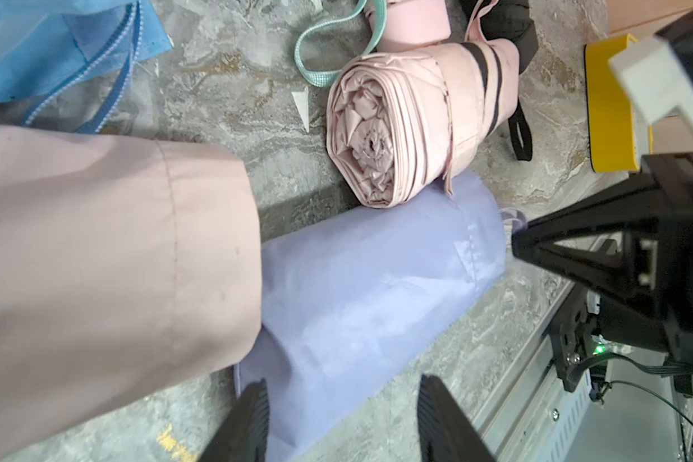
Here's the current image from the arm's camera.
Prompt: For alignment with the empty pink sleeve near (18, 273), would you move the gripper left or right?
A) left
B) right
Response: A

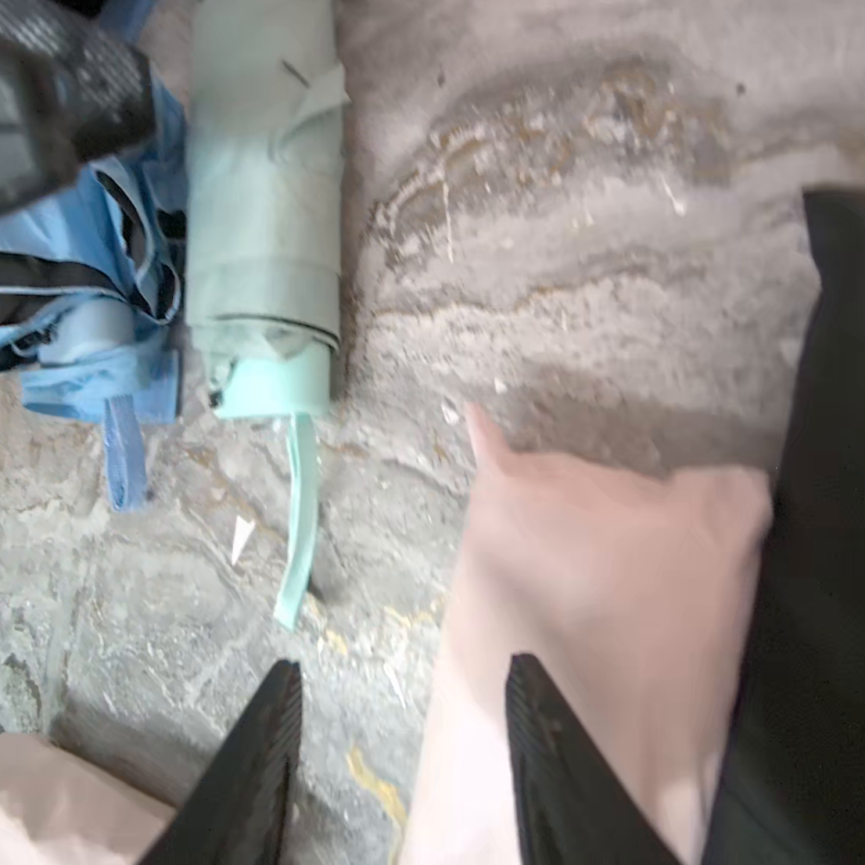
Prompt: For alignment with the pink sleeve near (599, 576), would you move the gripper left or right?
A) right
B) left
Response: A

